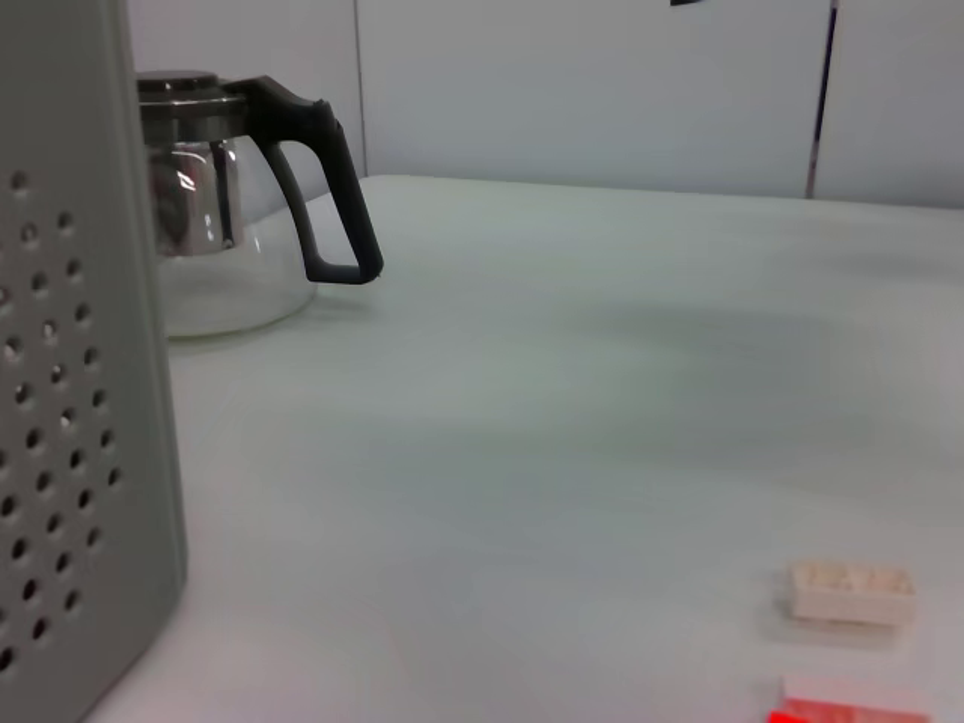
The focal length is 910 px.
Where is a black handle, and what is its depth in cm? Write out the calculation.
Position in the image: (279, 116)
Edge pixels: (272, 78), (359, 283)
Size in pixels = √((359 − 272)² + (283 − 78)²) = 223 px
Real size ≈ 10.8 cm
Depth = focal length × real size ÷ size in pixels = 910 × 10.8 ÷ 223 = 44.1 cm
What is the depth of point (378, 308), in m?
0.503
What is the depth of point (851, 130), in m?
0.709
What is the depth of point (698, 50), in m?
0.724
